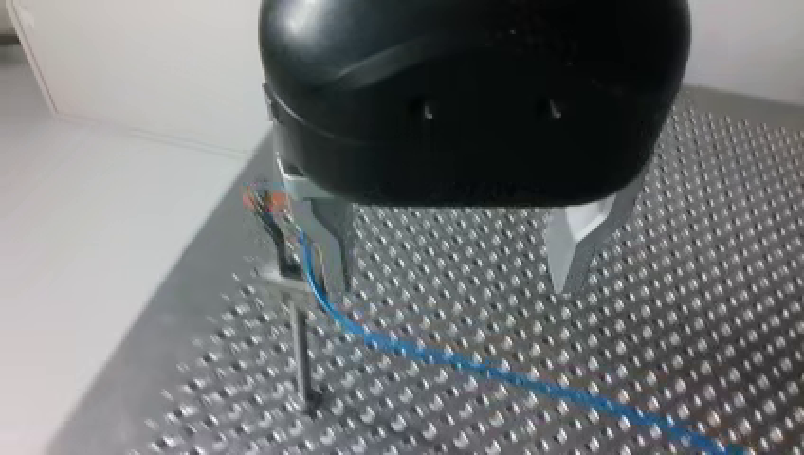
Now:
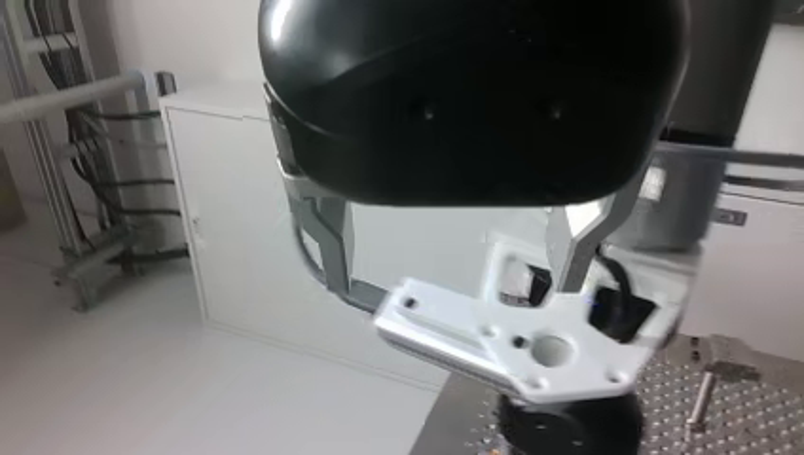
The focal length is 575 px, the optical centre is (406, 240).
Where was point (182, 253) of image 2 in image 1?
[12, 39]
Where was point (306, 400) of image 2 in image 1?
[179, 188]
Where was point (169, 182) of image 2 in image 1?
out of view
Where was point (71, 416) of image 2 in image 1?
out of view
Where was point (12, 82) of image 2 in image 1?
out of view
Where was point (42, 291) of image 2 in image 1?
out of view
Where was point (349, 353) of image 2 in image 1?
[222, 140]
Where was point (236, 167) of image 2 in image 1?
out of view
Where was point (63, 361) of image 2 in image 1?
out of view
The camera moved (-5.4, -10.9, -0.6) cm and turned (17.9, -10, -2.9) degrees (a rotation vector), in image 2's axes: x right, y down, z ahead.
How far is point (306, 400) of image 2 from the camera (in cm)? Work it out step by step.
Match in image 1: (179, 188)
Lens distortion: small
Corrected for the turn = (179, 188) rotated by (-17.9, 10, 2.9) degrees = (285, 360)
Parallax in y = 360 - 400 = -40 px
Pixels from centre = 360 - 240 = 120 px
Depth = (focal length * move down - pixels from centre * move ahead) / parallax = (575 * (-10.9) - 120 * (-0.6)) / (-40) = (-6267.5 - (-72)) / (-40) = -6195.5 / (-40) = 154.9 cm
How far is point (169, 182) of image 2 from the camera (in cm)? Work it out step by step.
Match in image 1: out of view, so can't triangulate
Depth by eye ≈ 192.8 cm
